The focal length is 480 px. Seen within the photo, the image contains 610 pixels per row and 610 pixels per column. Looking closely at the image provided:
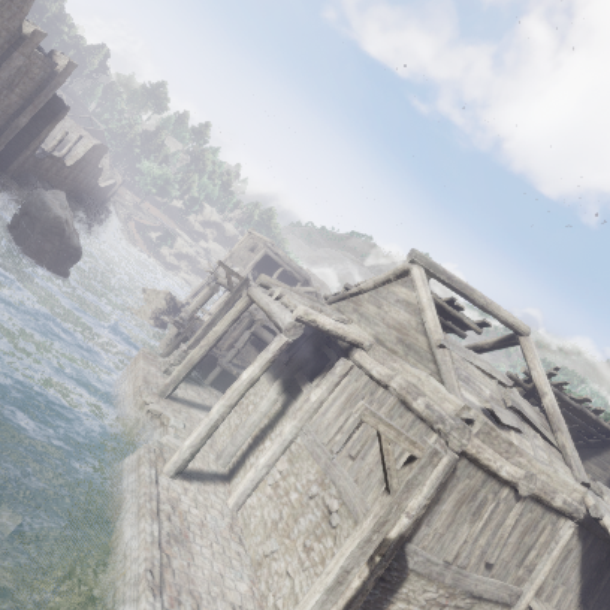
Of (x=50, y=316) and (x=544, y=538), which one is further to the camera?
(x=50, y=316)

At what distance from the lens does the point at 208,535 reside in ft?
37.9

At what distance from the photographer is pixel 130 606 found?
8756 millimetres

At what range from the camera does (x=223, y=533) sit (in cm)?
1207

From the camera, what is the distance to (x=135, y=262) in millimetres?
56587

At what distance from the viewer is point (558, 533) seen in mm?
11141

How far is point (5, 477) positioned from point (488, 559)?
411 inches

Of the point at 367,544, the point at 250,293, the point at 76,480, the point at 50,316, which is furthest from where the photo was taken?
the point at 50,316

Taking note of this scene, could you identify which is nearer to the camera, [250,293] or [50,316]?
[250,293]

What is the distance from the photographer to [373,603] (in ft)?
31.2

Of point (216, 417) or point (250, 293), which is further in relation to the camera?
point (250, 293)

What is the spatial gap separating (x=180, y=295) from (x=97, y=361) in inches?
1424

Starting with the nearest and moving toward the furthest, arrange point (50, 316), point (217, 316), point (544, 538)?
1. point (544, 538)
2. point (217, 316)
3. point (50, 316)

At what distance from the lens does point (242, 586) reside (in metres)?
10.7

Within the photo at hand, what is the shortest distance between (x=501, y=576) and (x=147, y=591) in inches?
301

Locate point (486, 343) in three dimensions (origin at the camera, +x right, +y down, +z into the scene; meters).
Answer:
(6.38, 1.33, 15.94)

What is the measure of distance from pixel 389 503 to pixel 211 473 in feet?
29.4

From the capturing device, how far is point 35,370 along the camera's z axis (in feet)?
54.1

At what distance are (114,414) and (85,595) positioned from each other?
8.40 metres

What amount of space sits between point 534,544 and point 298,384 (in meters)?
7.71

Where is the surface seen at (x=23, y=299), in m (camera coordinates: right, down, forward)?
(-11.61, -0.25, 22.07)

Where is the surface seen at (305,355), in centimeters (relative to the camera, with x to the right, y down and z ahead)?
(14, 158, 1530)

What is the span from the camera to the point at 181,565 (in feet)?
32.9
